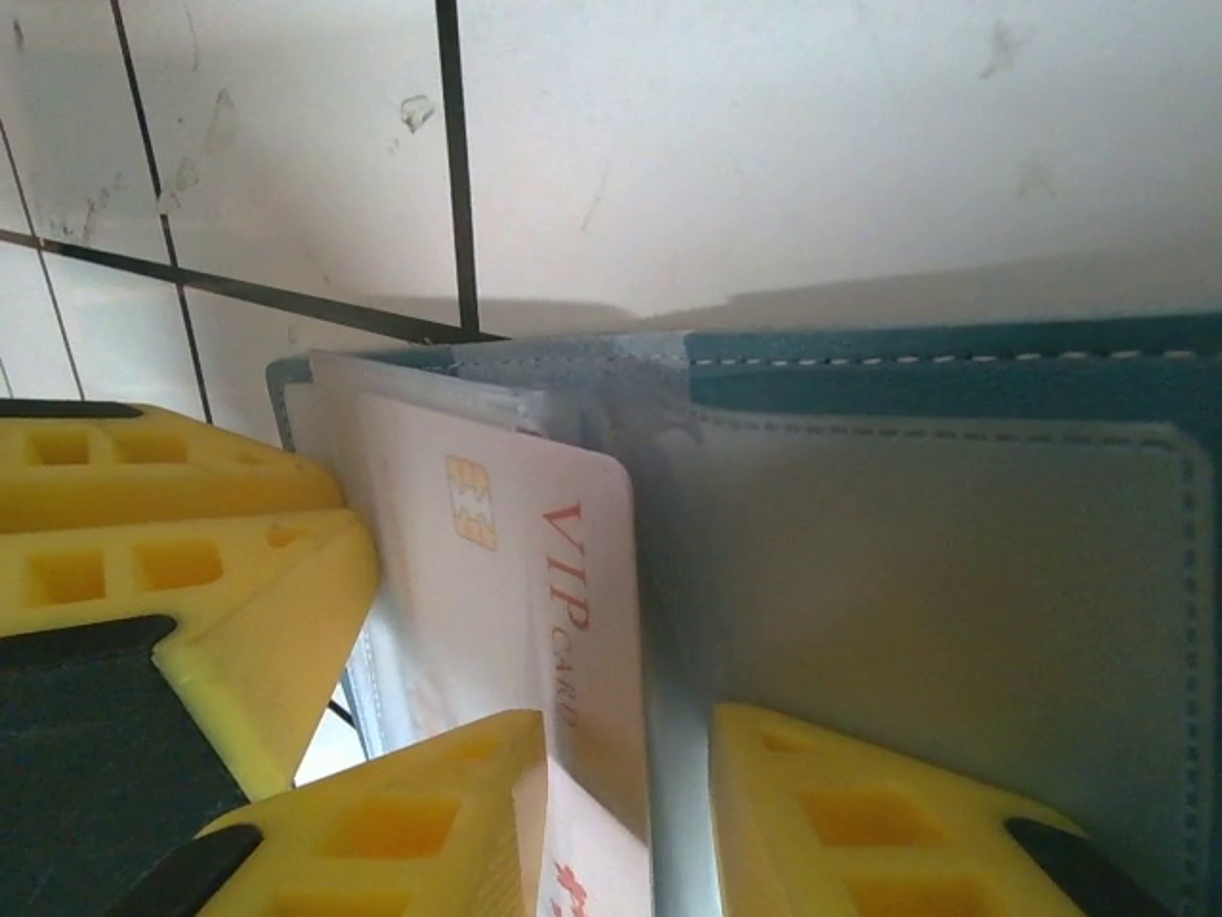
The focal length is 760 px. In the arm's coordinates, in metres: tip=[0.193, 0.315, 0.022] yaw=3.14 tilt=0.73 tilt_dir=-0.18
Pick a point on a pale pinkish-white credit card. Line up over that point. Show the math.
Pale pinkish-white credit card: pixel (506, 539)
Where the gripper would land: (627, 745)
Error right in the picture ≈ -0.018 m
Error up in the picture ≈ 0.024 m
Picture right, in the arm's axes = (cos(yaw), sin(yaw)) = (cos(3.14), sin(3.14)) = (-1.000, 0.002)
Picture up, in the arm's axes = (-sin(yaw), cos(yaw)) = (-0.002, -1.000)
Move = error right · picture right + error up · picture up = -0.018 · (-1.000, 0.002) + 0.024 · (-0.002, -1.000) = (0.018, -0.024) m
New position = tip + move = (0.193, 0.315) + (0.018, -0.024) = (0.211, 0.291) m
Length of the move = √(0.018² + (-0.024)²) = 0.030 m
Lined up already (within 0.02 m)? 0.030 ≥ 0.02, so no
